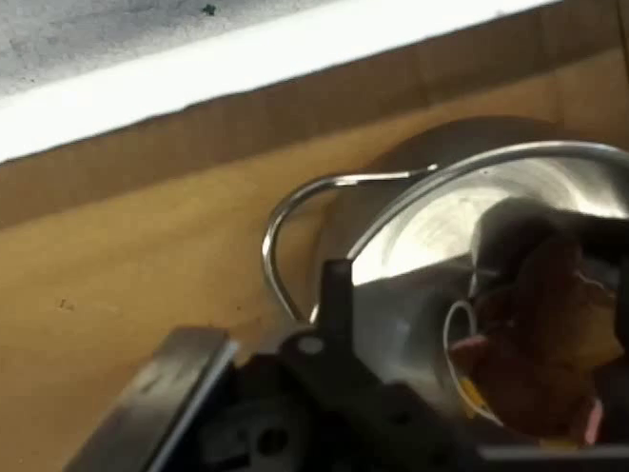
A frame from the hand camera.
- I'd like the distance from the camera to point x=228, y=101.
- 21.2 centimeters
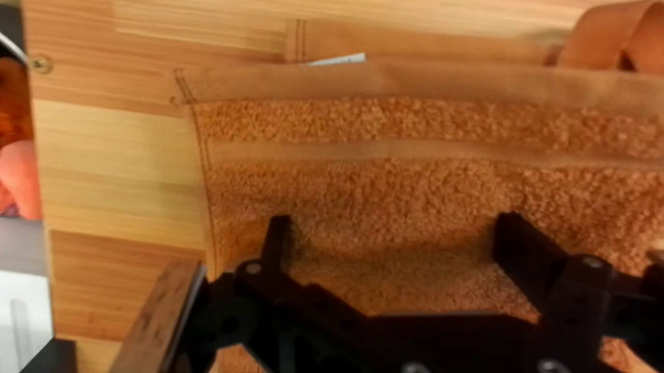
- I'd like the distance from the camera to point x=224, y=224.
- 15.9 centimeters
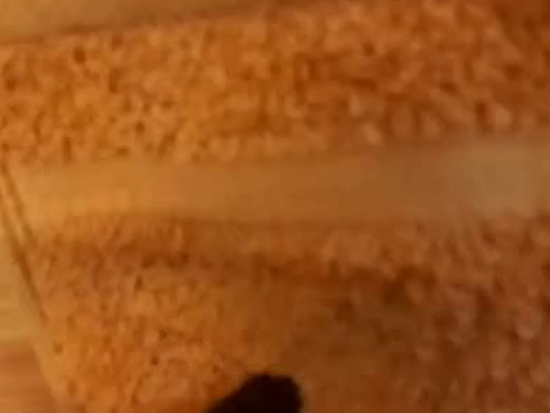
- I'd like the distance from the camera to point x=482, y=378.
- 13.8 centimeters
